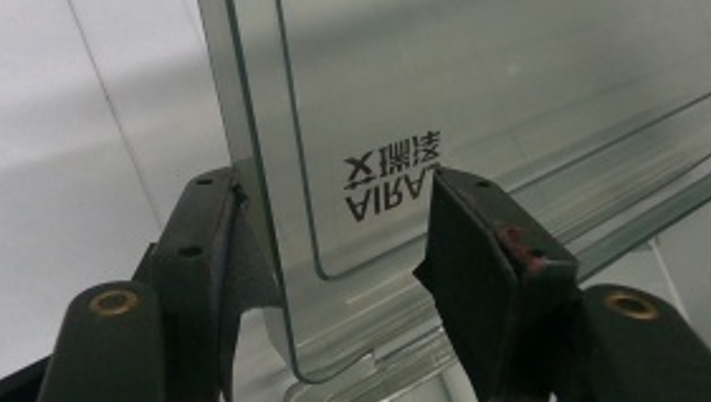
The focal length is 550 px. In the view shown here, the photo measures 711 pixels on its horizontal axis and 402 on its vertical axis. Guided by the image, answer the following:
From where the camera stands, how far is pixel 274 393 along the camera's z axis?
0.14 meters

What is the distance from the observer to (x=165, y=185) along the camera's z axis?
0.14 meters

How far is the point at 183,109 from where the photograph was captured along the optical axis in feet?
0.48

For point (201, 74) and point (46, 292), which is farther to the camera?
point (201, 74)

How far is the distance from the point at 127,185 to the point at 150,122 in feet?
0.06

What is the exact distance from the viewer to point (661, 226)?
157mm

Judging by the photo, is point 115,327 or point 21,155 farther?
point 21,155

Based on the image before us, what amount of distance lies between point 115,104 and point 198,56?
0.090 feet

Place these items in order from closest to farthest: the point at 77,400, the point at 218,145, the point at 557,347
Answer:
1. the point at 77,400
2. the point at 557,347
3. the point at 218,145

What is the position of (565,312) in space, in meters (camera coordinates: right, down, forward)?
(0.027, 0.014, 0.076)

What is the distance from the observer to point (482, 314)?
0.08 metres

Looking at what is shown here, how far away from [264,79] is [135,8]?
4.1 centimetres

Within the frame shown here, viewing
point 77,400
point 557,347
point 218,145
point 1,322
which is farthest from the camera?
point 218,145

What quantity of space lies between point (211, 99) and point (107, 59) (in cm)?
3.0

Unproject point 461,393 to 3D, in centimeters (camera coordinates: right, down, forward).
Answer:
(3.0, 5.5, 16.3)

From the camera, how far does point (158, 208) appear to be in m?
0.14

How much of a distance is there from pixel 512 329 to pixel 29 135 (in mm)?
119

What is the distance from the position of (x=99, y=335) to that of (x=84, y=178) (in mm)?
84

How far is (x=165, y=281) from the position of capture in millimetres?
71

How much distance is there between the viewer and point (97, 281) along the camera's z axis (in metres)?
0.13

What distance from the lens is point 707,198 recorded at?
0.16 m

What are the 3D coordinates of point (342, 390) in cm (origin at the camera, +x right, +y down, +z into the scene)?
(-0.3, 3.9, 11.5)

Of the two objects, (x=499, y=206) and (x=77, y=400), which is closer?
(x=77, y=400)
